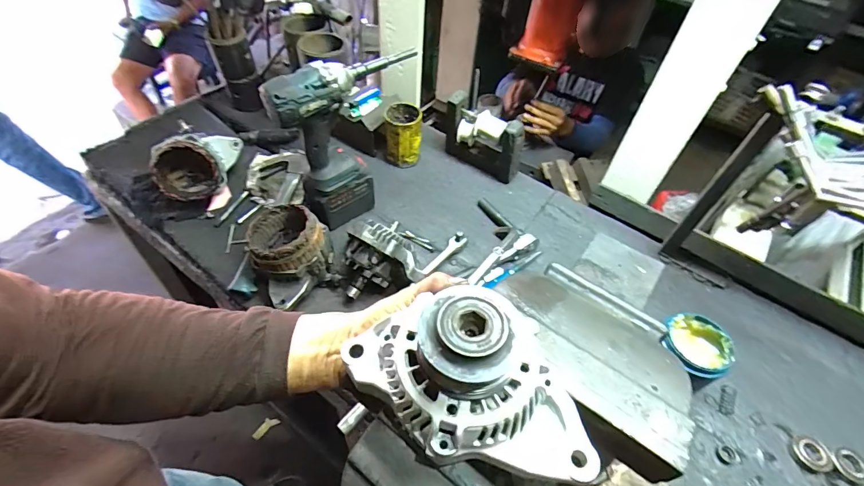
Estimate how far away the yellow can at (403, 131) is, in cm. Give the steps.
Endpoints: (405, 102), (400, 167)
Real size: about 13.8 cm
Size in the image = sqrt((405 - 400)^2 + (167 - 102)^2) = 65 px
Focal length: about 410 px
Distance from the camera = focal length * real size / size in the image = 410 * 13.8 / 65 = 87.0 cm
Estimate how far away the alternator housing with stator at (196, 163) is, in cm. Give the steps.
Endpoints: (150, 152), (241, 152)
Real size: about 17.1 cm
Size in the image = 241 - 150 = 91 px
Distance from the camera = focal length * real size / size in the image = 410 * 17.1 / 91 = 77.0 cm
